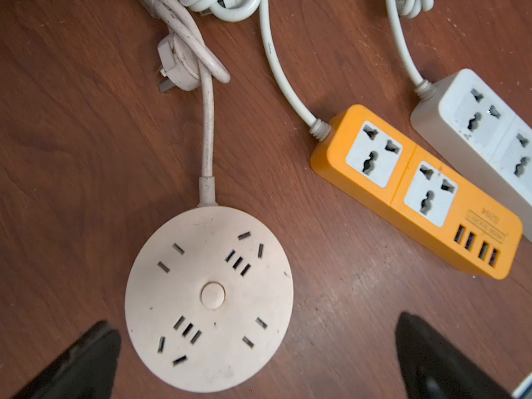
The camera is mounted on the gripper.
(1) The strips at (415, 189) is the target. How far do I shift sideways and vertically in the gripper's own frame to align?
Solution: Right 10.8 centimetres; down 2.4 centimetres.
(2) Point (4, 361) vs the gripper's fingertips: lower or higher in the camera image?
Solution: Lower.
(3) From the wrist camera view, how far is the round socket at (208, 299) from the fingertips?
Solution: 9.1 centimetres.
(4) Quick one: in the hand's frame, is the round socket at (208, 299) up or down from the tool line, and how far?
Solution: Down 6.2 centimetres.
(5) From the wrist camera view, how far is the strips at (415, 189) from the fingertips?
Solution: 15.8 centimetres.
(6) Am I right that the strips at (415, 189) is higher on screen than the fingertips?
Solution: Yes.
